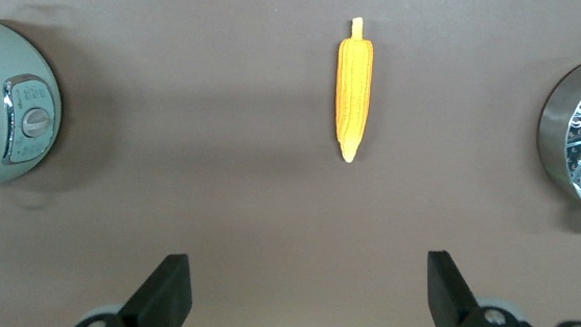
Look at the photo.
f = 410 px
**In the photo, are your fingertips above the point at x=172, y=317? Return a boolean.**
True

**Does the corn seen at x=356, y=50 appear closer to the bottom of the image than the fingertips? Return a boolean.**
False

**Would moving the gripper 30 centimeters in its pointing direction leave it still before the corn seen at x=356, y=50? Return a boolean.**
True

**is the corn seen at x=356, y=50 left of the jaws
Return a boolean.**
False

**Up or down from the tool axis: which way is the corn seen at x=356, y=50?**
Up

